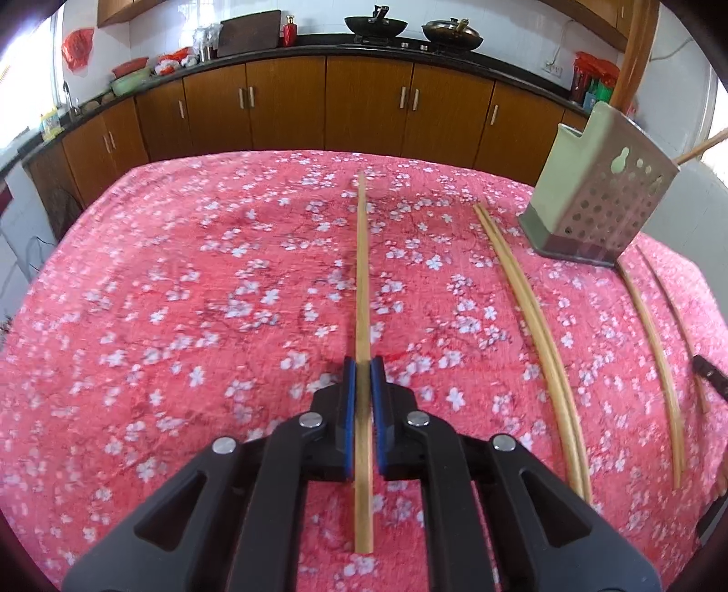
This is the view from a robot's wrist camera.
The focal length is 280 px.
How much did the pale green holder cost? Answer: Can't tell from the photo
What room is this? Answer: A kitchen
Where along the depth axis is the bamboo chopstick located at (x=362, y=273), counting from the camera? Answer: 16.4 cm.
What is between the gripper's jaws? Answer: A thin light-brown chopstick
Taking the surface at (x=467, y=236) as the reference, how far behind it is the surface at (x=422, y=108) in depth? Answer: Looks like 83.1 cm.
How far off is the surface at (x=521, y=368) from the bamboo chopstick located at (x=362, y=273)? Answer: It comes to 10.7 cm.
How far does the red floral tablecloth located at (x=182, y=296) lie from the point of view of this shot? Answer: The red floral tablecloth located at (x=182, y=296) sits about 14.5 cm away.
